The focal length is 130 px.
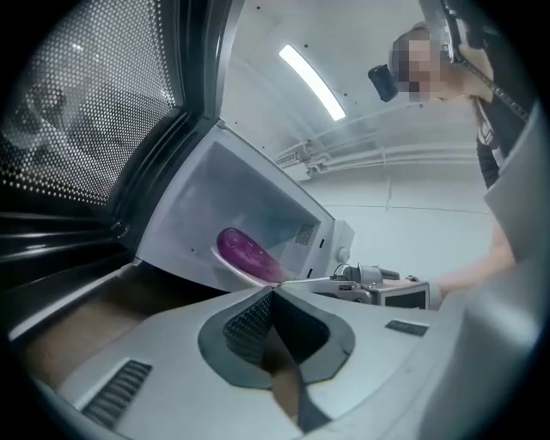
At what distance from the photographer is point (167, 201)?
0.472ft

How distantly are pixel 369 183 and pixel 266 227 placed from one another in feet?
8.214

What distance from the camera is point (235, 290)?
20.2cm

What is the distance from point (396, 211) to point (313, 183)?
202.9cm

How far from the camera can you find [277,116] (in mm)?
2436

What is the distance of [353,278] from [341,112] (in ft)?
6.917

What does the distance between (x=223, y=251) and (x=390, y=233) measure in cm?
216.4

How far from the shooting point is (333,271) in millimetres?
288

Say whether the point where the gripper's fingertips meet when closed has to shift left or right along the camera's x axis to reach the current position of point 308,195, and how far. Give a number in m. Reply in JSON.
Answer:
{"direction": "right", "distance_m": 0.063}

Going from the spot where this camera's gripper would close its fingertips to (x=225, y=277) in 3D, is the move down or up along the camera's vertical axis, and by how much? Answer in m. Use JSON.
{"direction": "down", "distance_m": 0.041}

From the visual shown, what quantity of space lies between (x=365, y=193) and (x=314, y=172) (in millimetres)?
1318

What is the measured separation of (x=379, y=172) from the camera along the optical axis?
200.5 cm

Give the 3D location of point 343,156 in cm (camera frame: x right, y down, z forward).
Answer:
(127.8, -119.9, 214.1)

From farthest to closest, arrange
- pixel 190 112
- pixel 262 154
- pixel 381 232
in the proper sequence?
1. pixel 381 232
2. pixel 262 154
3. pixel 190 112

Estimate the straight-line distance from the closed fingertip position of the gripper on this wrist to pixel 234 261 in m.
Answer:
0.074

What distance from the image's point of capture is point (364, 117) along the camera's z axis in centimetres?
140.1

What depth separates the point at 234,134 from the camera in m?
0.184

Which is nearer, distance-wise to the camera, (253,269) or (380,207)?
(253,269)

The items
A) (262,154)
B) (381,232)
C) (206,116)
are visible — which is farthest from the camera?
(381,232)

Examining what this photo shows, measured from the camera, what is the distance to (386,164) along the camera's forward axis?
160.5 centimetres

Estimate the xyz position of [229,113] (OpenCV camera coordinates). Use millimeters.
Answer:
(-1220, -2804, 2736)

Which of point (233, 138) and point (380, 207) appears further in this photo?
point (380, 207)

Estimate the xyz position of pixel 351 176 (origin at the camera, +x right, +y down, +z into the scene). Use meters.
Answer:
(1.607, -0.932, 2.457)

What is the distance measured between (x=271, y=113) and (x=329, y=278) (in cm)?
333.5

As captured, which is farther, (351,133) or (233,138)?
(351,133)

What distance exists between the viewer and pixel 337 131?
88.03 inches

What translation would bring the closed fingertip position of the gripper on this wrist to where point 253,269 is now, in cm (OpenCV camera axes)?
(-3.7, 1.0, 4.9)
